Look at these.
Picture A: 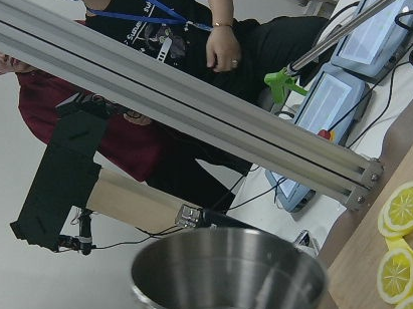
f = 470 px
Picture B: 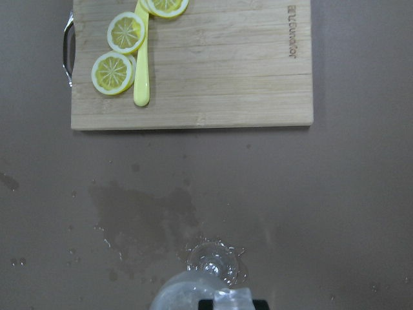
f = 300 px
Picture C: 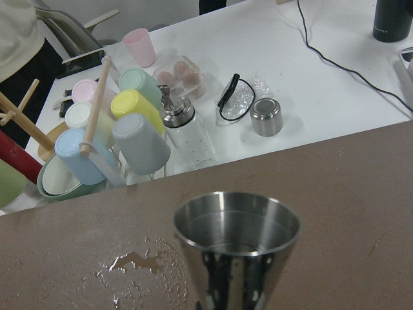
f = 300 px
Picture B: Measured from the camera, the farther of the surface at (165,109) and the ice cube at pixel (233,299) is the surface at (165,109).
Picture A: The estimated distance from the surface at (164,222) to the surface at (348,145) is 22.1 in.
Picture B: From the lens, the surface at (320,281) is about 15.0 in away.
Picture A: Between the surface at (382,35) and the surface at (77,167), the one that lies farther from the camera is the surface at (77,167).
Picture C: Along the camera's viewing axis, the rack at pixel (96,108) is 18.9 in out.
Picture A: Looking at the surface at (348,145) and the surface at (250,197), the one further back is the surface at (250,197).
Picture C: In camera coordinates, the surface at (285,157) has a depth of 15.9 in.
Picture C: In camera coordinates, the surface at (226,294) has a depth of 6.9 in.
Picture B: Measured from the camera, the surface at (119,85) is 16.1 in away.
